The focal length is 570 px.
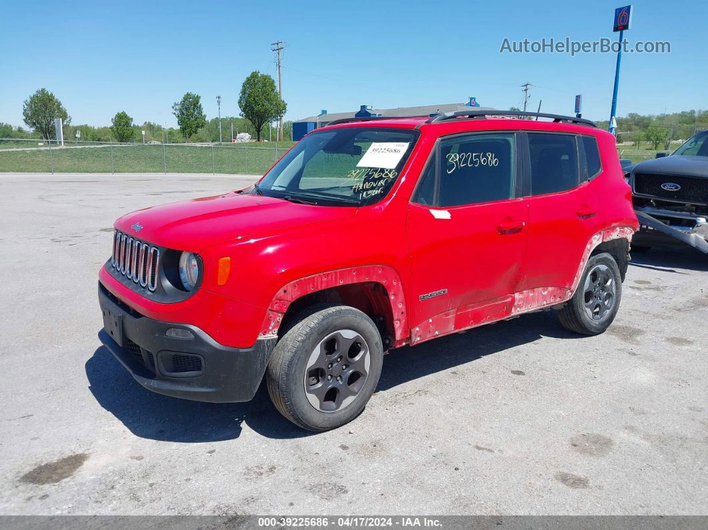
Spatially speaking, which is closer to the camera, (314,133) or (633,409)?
(633,409)

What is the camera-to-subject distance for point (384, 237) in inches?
142

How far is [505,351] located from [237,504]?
2989 mm

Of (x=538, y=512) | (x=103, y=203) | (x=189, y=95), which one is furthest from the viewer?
(x=189, y=95)

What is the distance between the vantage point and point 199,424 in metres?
3.70

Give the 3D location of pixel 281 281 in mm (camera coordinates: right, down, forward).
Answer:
(-404, 88, 3178)

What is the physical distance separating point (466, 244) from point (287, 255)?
1.42 meters

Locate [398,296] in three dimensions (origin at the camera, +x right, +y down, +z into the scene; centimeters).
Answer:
(29, 20, 371)

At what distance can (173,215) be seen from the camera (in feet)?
12.3

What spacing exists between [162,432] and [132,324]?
73 cm

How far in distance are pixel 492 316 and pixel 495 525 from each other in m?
1.87

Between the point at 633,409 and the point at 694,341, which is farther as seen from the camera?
the point at 694,341

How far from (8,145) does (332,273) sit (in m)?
54.5

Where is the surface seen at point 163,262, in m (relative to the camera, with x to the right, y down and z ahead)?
(-1.11, -0.02, 3.34)

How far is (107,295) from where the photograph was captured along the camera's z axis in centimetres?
392

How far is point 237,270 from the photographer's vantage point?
3.11 m

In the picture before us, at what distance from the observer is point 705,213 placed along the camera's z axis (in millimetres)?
8359

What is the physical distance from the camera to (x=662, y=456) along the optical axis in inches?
134

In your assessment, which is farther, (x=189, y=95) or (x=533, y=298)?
(x=189, y=95)

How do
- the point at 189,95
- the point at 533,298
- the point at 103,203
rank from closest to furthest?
the point at 533,298 → the point at 103,203 → the point at 189,95

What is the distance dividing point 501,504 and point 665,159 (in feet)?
27.1

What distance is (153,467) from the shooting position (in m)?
3.18

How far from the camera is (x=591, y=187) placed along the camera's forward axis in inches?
200
